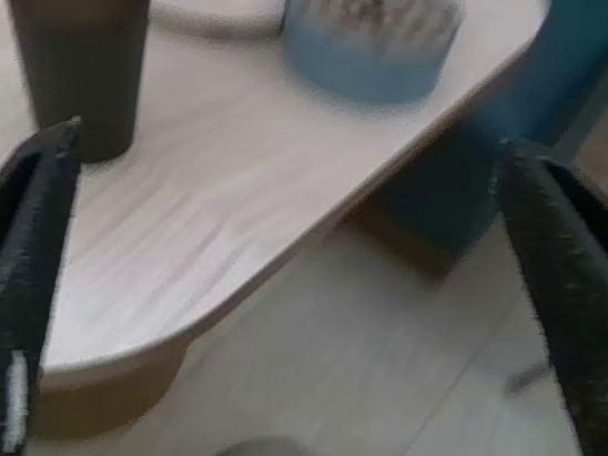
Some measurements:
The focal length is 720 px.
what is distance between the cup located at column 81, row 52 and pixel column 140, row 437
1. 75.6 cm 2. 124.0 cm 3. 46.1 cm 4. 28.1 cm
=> 1
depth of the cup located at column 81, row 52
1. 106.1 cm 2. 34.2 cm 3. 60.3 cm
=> 2
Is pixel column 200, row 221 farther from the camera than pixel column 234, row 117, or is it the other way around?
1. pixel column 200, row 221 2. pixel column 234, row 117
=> 2
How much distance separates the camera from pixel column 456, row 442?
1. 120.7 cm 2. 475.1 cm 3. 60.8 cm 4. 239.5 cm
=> 1
